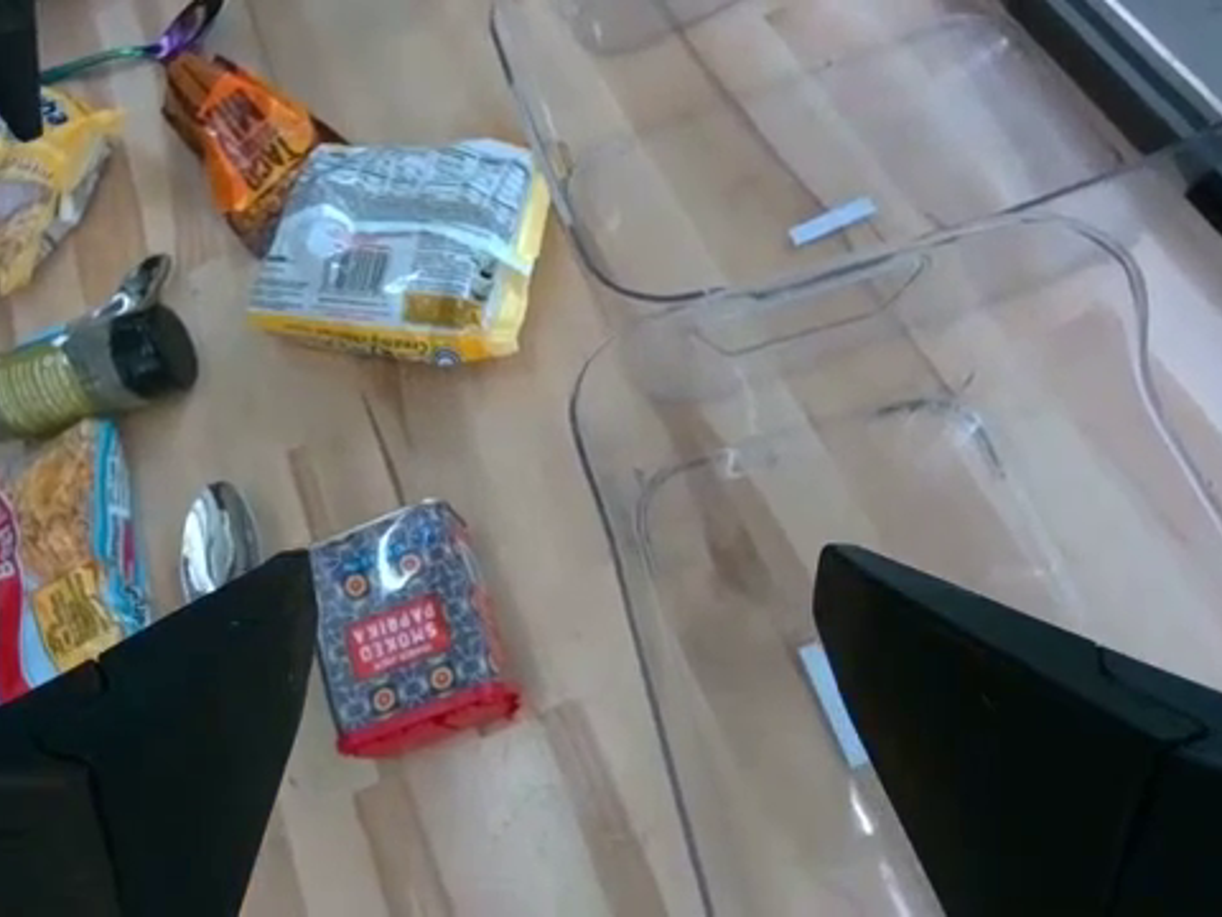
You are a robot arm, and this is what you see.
Input: Suppose two copies of the small orange-brown packet located at (238, 118) slid sideways at the same speed in opposite directions. Which way, left or right, is the one that exits the photo first going?
Output: Left
Input: If the photo were mistakenly rotated 180 degrees and then flipped top-to-bottom, which side of centre would the black lid be on, left or right?
Output: Right
Input: Because of the small orange-brown packet located at (238, 118), which side of the frame is the safe lane, right or left?
Output: Right
Input: If you crop this photo a little at a time from the top edge, which of the black lid or the small orange-brown packet located at (238, 118) gets cut off first?
Output: The small orange-brown packet
